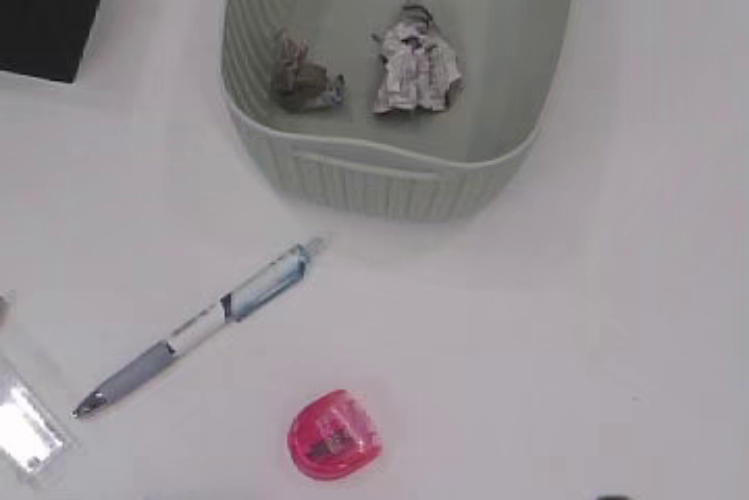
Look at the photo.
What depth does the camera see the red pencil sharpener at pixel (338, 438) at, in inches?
Its depth is about 18.9 in.
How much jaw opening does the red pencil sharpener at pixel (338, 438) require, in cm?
About 4.1 cm, judging by the image.
